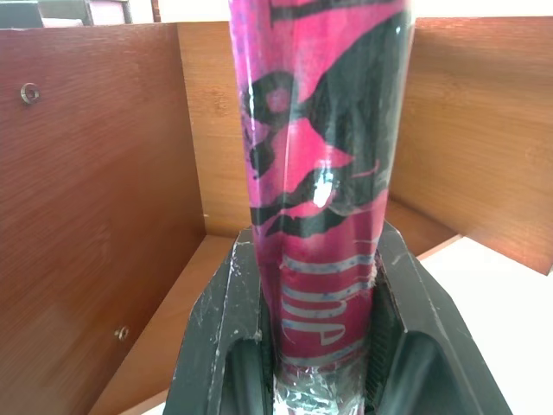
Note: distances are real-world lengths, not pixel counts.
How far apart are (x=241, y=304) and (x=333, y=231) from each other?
23 millimetres

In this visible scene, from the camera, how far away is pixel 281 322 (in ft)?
0.202

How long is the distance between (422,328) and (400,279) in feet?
0.034

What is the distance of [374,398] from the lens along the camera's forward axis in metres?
0.067

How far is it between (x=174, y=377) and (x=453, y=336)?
4.7cm

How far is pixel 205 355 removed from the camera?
2.22 inches

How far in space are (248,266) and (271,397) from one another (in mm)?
26

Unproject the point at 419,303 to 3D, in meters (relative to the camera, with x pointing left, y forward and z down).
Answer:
(-0.025, 0.061, 0.017)

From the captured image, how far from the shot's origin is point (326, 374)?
6.3 cm

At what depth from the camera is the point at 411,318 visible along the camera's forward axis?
0.058m

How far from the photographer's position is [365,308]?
0.061 m

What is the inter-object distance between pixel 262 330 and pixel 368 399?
2.9 centimetres

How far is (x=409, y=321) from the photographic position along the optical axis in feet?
0.189

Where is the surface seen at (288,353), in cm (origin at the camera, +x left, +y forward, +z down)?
(-0.2, 6.3, 2.7)

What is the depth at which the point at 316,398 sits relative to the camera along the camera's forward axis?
66 mm

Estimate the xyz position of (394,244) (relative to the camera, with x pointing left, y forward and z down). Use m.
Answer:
(-0.025, 0.074, 0.008)

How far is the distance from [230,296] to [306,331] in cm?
1.6

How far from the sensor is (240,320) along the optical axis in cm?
6.0
